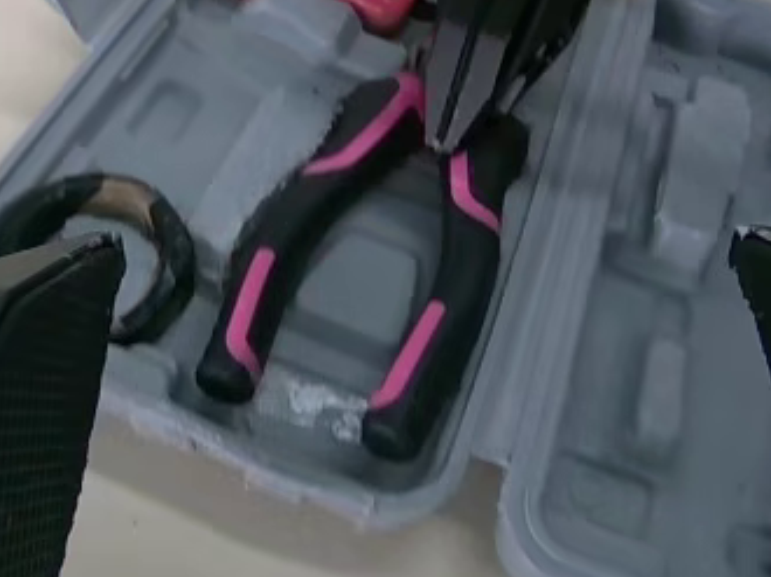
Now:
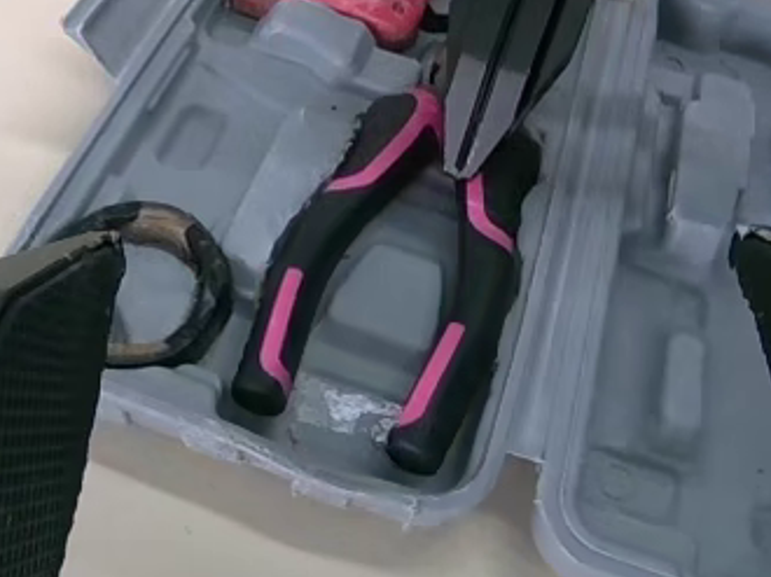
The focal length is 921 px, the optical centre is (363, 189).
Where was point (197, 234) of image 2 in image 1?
[161, 210]
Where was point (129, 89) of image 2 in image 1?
[102, 58]
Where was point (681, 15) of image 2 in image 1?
[679, 16]
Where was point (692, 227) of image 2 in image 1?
[680, 231]
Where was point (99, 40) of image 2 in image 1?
[73, 5]
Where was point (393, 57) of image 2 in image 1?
[380, 42]
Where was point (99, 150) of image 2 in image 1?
[65, 119]
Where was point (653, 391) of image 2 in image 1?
[630, 398]
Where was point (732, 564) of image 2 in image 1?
out of view
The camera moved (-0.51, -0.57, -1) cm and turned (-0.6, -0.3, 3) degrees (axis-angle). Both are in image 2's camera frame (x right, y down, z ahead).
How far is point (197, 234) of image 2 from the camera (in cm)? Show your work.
Same point in image 1: (161, 210)
Lens distortion: small
With the camera's turn undone = (161, 210) rotated by (0.6, 0.3, -3) degrees = (167, 211)
Disparity in x = 167 − 197 = -30 px
Pixels from centre = 167 − 363 = -196 px
Depth = (focal length × move right − pixels from centre × move ahead) / disparity = (921 × (-0.51) − (-196) × (-1)) / (-30) = (-469.71 − 196) / (-30) = -665.71 / (-30) = 22.2 cm
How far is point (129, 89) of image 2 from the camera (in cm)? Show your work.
Same point in image 1: (102, 58)
Lens distortion: small
With the camera's turn undone = (102, 58) rotated by (0.6, 0.3, -3) degrees = (100, 62)
Disparity in x = 100 − 129 = -29 px
Pixels from centre = 100 − 363 = -263 px
Depth = (focal length × move right − pixels from centre × move ahead) / disparity = (921 × (-0.51) − (-263) × (-1)) / (-29) = (-469.71 − 263) / (-29) = -732.71 / (-29) = 25.3 cm
